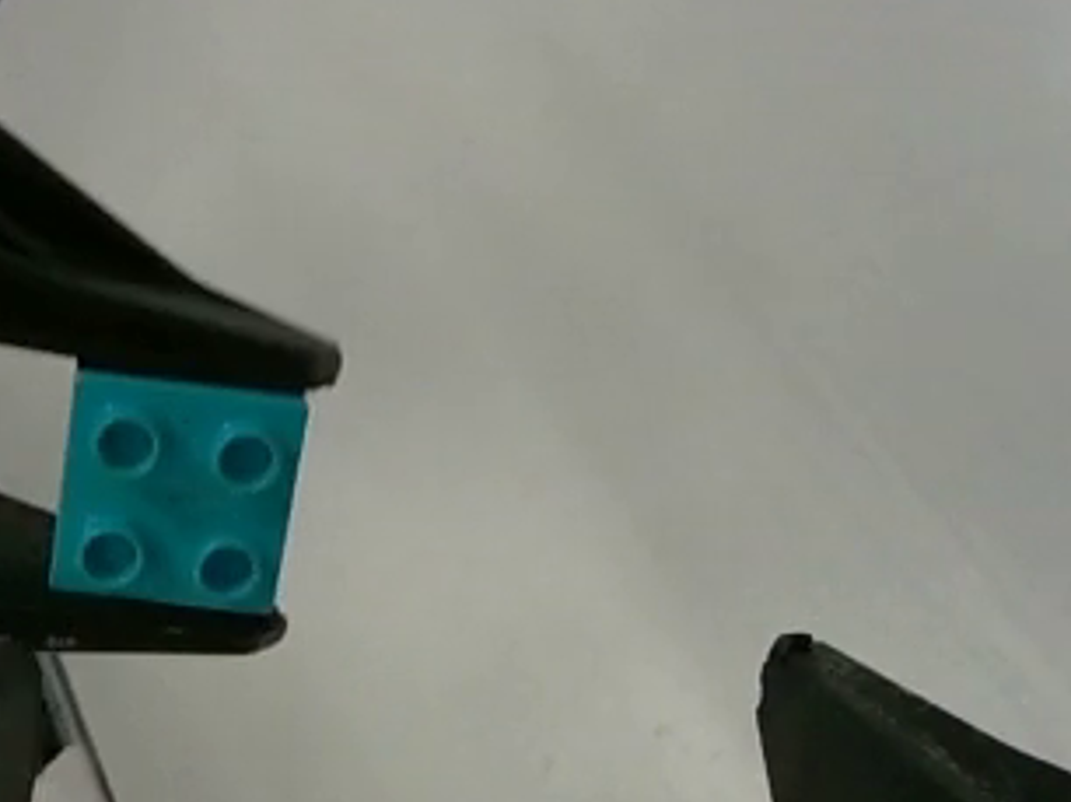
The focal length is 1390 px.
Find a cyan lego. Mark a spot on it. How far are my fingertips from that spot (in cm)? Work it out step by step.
Where the fingertips would meet: pixel (394, 667), depth ≈ 14.9 cm
Cyan lego: pixel (183, 488), depth ≈ 19.2 cm
Ahead = object depth − fingertip depth = 19.2 − 14.9 = 4.3 cm
Right of the fingertips ≈ -2.9 cm
Down from the fingertips ≈ -1.9 cm
Distance = √(ahead² + right² + down²) = √(4.3² + (-2.9)² + (-1.9)²) = 5.5 cm
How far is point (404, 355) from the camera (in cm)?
47.1
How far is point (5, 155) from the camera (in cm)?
21.9
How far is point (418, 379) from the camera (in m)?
0.465
